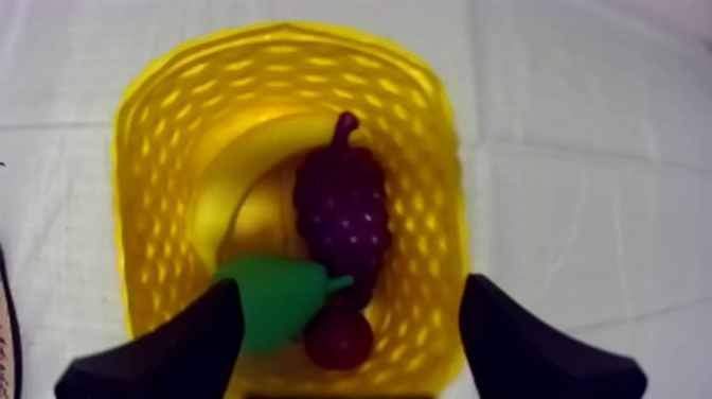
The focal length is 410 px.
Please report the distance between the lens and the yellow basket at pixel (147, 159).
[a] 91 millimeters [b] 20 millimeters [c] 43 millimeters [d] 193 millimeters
[d] 193 millimeters

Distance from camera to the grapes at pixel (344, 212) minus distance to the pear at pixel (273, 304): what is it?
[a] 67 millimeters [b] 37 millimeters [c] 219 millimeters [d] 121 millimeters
[b] 37 millimeters

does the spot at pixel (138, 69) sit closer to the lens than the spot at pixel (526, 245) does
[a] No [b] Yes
[b] Yes

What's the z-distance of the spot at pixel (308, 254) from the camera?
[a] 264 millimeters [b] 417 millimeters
[a] 264 millimeters

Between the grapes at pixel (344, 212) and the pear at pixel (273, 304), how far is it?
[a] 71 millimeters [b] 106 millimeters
[a] 71 millimeters

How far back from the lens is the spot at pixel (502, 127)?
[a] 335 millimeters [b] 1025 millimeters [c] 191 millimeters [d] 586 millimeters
[a] 335 millimeters

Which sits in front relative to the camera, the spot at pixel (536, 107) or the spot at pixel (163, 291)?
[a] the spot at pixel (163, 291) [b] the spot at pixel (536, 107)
[a] the spot at pixel (163, 291)

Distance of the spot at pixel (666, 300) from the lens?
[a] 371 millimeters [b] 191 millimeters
[a] 371 millimeters

